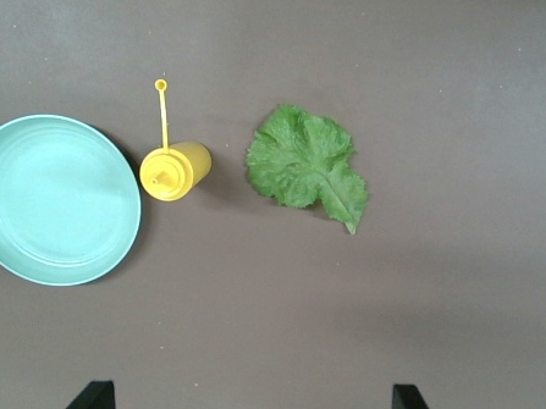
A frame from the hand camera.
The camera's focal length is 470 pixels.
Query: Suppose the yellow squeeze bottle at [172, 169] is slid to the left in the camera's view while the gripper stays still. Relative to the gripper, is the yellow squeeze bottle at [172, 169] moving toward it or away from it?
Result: Away from it
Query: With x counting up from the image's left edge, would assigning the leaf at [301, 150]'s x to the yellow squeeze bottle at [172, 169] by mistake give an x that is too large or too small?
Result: Too large
